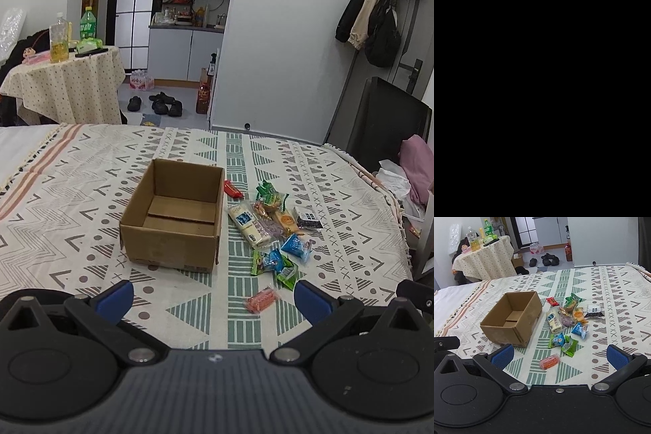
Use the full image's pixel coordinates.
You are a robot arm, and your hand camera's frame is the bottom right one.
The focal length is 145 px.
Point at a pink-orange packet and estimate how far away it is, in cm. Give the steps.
Pixel: (549, 361)
Opposite edges: (539, 366), (559, 357)
Size in the image = √((559 − 539)² + (366 − 357)²) = 22 px
Actual size ≈ 6.1 cm
Depth = focal length × actual size / size in the image = 145 × 6.1 / 22 = 40.2 cm
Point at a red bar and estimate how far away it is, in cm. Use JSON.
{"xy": [553, 300], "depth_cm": 61.0}
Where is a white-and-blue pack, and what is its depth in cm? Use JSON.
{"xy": [554, 321], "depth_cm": 48.4}
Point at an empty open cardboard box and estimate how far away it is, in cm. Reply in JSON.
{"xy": [513, 318], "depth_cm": 56.5}
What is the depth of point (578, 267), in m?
1.807
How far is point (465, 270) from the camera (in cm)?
98.1
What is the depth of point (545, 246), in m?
2.794
